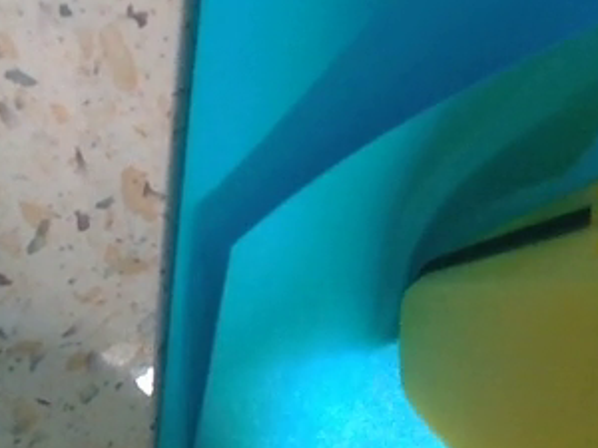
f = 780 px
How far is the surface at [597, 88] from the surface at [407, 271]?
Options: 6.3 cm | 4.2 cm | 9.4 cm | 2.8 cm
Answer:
4.2 cm
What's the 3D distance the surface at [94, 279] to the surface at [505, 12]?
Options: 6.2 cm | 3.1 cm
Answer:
6.2 cm
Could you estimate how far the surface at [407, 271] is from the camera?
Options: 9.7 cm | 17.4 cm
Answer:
9.7 cm
